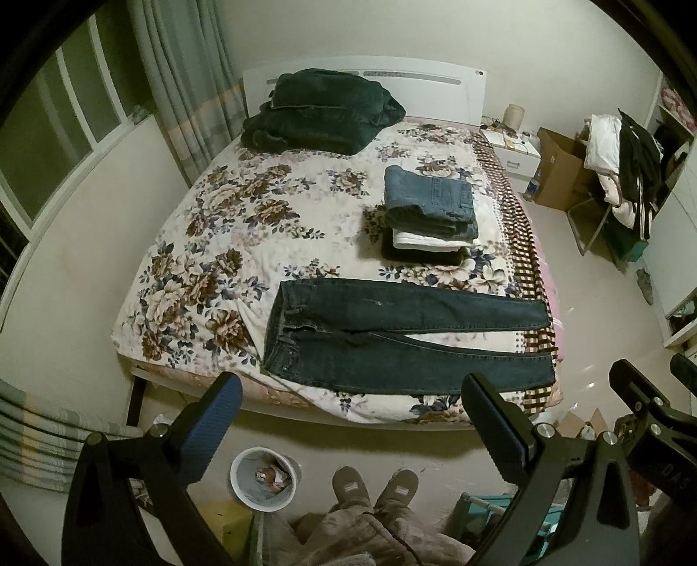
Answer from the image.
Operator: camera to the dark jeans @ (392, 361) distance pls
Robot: Approximately 0.724 m.
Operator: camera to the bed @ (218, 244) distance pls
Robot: Approximately 0.970 m.
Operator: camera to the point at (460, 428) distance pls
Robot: Approximately 0.712 m.
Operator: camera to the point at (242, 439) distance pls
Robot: Approximately 1.004 m.
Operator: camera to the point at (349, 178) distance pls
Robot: Approximately 1.144 m.
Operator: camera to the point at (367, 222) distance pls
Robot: Approximately 0.985 m.
